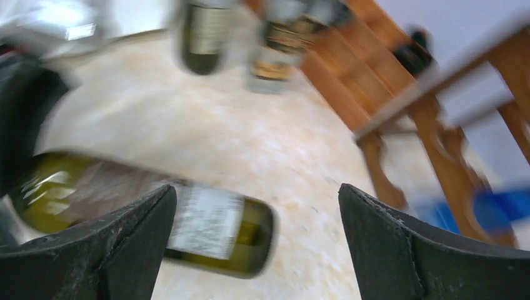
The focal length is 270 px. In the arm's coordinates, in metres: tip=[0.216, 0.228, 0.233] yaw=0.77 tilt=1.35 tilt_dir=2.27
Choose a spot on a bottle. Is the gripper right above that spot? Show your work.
Bottle: pixel (209, 12)
Going straight down, the gripper lands at: (228, 218)
Gap right in the image ≈ -0.038 m
Gap up in the image ≈ 0.247 m
Image right, in the arm's axes = (cos(yaw), sin(yaw)) = (cos(0.77), sin(0.77)) = (0.718, 0.696)
Image up, in the arm's axes = (-sin(yaw), cos(yaw)) = (-0.696, 0.718)
Move = gap right × image right + gap up × image up = -0.038 × (0.718, 0.696) + 0.247 × (-0.696, 0.718) = (-0.199, 0.151) m
Target = tip + move = (0.216, 0.228) + (-0.199, 0.151) = (0.017, 0.379) m
Length of the move = √((-0.199)² + 0.151²) = 0.250 m
Lined up (within 0.02 m)? 0.250 ≥ 0.02, so no
